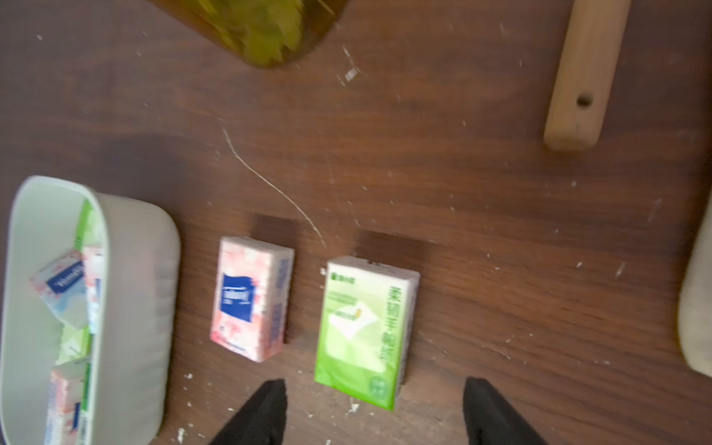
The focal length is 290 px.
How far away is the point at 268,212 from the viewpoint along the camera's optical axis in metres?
0.235

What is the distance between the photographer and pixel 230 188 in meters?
0.253

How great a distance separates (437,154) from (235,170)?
0.172 m

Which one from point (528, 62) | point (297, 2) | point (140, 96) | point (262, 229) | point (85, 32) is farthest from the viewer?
point (85, 32)

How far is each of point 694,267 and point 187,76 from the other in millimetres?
382

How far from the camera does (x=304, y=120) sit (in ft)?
0.739

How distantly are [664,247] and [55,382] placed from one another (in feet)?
1.461

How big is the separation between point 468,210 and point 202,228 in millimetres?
229

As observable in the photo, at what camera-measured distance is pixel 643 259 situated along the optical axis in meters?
0.137

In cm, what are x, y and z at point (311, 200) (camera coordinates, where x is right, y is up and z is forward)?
(-3.3, 1.5, 21.9)

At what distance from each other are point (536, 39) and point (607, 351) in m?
0.160

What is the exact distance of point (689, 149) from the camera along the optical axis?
132mm

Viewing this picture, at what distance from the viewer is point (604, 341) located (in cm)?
14.1

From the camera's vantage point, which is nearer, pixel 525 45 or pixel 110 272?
pixel 525 45

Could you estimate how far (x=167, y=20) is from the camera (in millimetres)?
300

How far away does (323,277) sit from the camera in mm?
213

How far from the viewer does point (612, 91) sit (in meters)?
0.146

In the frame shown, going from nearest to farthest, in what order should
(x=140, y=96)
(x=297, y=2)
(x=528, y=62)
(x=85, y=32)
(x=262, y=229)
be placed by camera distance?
(x=528, y=62) → (x=297, y=2) → (x=262, y=229) → (x=140, y=96) → (x=85, y=32)

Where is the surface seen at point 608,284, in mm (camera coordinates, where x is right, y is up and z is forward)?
(128, -30, 142)

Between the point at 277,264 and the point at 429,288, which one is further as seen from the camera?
the point at 277,264

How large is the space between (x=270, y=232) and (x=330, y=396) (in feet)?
0.411

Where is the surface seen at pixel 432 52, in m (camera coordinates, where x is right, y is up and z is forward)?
(0.049, 0.101, 0.186)

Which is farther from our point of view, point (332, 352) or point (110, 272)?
point (110, 272)
